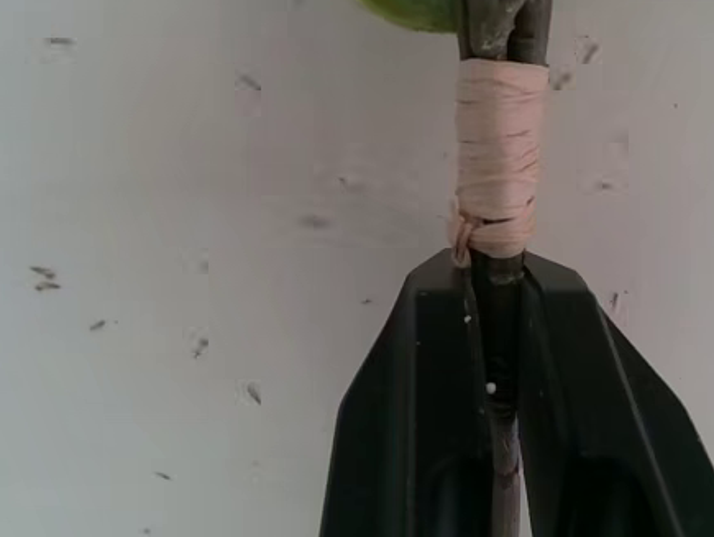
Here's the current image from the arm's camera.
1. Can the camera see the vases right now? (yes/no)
no
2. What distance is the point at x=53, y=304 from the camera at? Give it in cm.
12.7 cm
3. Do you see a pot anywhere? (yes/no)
no
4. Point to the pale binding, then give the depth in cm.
x=498, y=166, 8.0 cm
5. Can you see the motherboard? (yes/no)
no
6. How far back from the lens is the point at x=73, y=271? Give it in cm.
12.6 cm
